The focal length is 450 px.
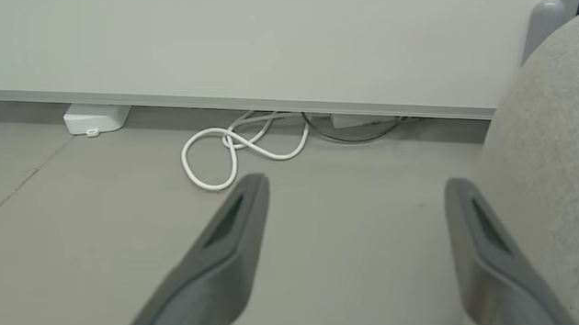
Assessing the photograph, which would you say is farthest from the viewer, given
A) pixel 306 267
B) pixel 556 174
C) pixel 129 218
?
pixel 129 218

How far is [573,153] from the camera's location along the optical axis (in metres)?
0.18

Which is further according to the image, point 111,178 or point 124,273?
point 111,178

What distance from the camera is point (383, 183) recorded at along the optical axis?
647 mm

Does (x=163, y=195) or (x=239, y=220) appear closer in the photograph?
(x=239, y=220)

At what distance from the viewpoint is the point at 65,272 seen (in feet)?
1.97

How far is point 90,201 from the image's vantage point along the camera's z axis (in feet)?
2.30

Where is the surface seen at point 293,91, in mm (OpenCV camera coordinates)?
(6, -109, 694)

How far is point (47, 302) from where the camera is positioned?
1.859 feet

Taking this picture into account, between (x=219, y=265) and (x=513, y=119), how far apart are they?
0.794 feet

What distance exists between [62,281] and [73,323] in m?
0.07

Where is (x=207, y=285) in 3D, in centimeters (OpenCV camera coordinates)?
(-1.4, 2.1, 7.8)

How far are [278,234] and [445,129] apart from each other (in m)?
0.34

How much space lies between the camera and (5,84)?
2.718 feet

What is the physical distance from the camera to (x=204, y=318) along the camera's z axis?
2.95 inches

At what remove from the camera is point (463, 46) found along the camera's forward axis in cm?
58.0

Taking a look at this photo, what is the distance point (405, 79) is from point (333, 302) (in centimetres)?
32.8

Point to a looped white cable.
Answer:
[228,150]
